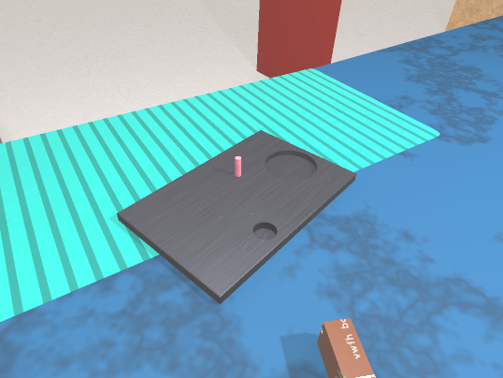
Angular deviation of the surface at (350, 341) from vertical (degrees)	90 deg
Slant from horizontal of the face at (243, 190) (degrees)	0 deg
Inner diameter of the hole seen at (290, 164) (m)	0.05 m
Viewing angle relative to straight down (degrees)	51 deg
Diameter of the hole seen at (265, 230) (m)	0.02 m
